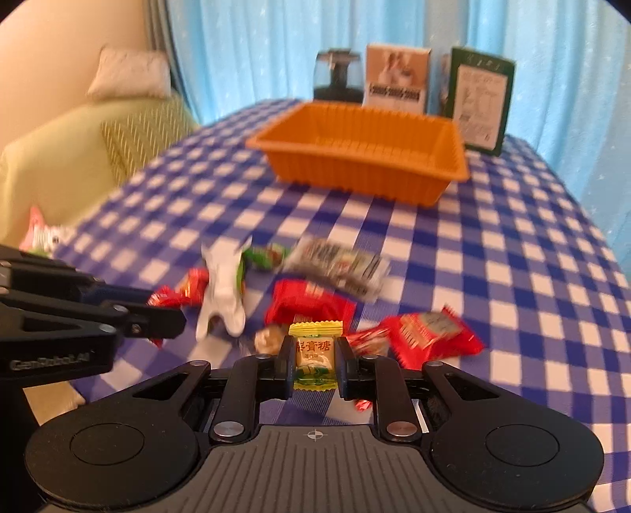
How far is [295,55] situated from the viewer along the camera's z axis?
87.4 centimetres

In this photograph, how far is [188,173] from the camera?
436mm

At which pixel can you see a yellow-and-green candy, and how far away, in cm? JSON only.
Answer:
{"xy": [314, 355], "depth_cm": 12.9}

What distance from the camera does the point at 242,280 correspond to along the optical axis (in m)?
0.250

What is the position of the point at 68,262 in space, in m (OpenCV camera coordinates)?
(-0.329, -0.014, 0.293)

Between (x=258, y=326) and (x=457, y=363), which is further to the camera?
(x=258, y=326)

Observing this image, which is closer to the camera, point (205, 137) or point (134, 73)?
point (205, 137)

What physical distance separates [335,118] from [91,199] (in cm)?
120.1

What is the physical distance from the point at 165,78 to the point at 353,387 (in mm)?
1601

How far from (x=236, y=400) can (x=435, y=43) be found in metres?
0.864

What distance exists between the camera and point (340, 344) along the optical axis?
0.399 ft

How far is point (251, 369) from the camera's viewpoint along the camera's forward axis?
0.281 ft

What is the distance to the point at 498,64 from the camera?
0.348 m

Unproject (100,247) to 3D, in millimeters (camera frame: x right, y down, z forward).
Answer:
(-279, -34, 311)

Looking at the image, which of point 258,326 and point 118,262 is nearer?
point 258,326

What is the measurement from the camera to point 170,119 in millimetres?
1097

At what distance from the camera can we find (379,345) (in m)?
0.196

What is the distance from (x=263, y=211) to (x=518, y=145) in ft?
2.136
